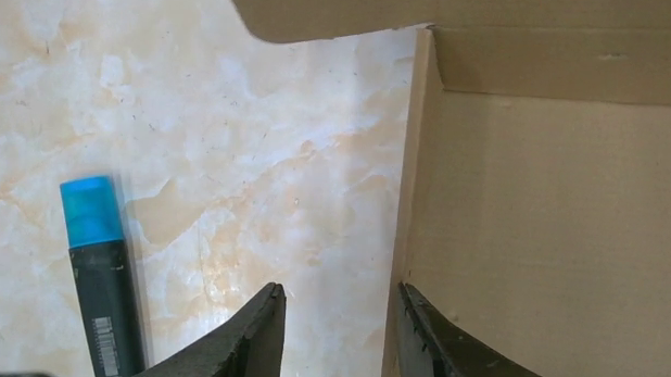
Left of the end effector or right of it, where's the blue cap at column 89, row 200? Left.
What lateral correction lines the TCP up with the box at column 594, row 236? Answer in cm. 10.7cm to the right.
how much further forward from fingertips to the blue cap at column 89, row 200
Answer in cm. 7.5cm.
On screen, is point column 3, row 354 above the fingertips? No.
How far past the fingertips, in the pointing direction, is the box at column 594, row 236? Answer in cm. 4.5cm.
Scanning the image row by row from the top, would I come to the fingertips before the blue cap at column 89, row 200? No.
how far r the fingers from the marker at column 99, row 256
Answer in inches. 5.3in.
